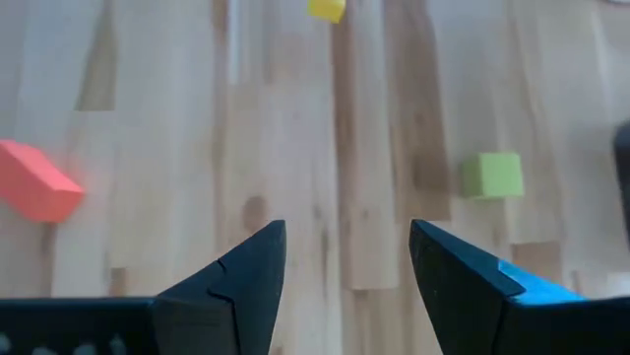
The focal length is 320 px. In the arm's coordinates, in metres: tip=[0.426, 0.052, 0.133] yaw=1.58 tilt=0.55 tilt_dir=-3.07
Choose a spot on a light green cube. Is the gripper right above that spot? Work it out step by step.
Light green cube: pixel (493, 175)
Spot straight below the gripper: (340, 235)
Error right in the image ≈ 0.106 m
Error up in the image ≈ 0.042 m
Image right, in the arm's axes = (cos(yaw), sin(yaw)) = (cos(1.58), sin(1.58)) = (-0.009, 1.000)
Image up, in the arm's axes = (-sin(yaw), cos(yaw)) = (-1.000, -0.009)
Move = error right × image right + error up × image up = 0.106 × (-0.009, 1.000) + 0.042 × (-1.000, -0.009) = (-0.043, 0.106) m
Target = tip + move = (0.426, 0.052) + (-0.043, 0.106) = (0.383, 0.158) m
Length of the move = √((-0.043)² + 0.106²) = 0.114 m
Lined up (within 0.02 m)? 0.114 ≥ 0.02, so no
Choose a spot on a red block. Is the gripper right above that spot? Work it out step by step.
Red block: pixel (37, 182)
Spot straight below the gripper: (340, 235)
Error right in the image ≈ -0.215 m
Error up in the image ≈ 0.034 m
Image right, in the arm's axes = (cos(yaw), sin(yaw)) = (cos(1.58), sin(1.58)) = (-0.009, 1.000)
Image up, in the arm's axes = (-sin(yaw), cos(yaw)) = (-1.000, -0.009)
Move = error right × image right + error up × image up = -0.215 × (-0.009, 1.000) + 0.034 × (-1.000, -0.009) = (-0.032, -0.215) m
Target = tip + move = (0.426, 0.052) + (-0.032, -0.215) = (0.394, -0.163) m
Length of the move = √((-0.032)² + (-0.215)²) = 0.217 m
Lined up (within 0.02 m)? 0.217 ≥ 0.02, so no
